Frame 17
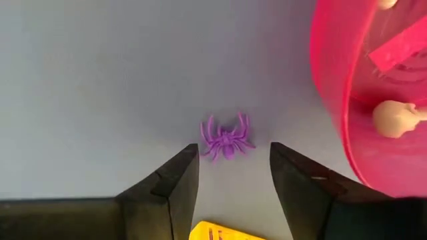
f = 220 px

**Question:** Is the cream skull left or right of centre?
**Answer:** right

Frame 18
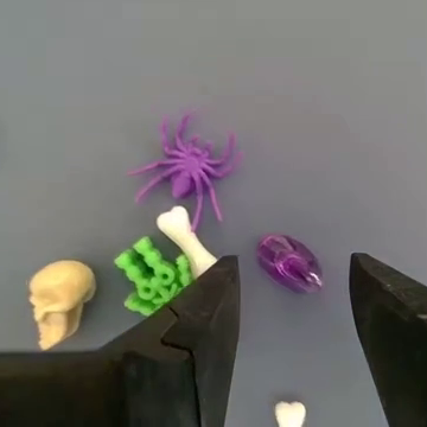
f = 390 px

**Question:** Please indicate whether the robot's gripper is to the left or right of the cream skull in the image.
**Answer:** right

